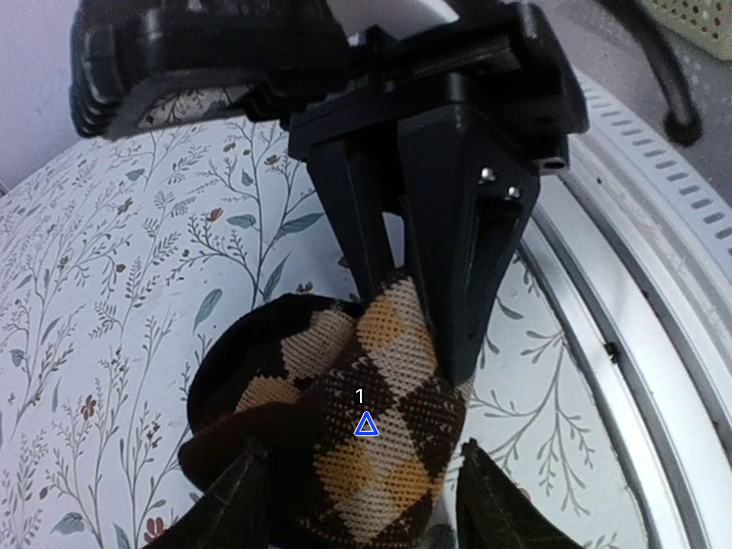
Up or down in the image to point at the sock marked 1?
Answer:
up
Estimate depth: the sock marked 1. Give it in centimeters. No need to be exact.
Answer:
approx. 9cm
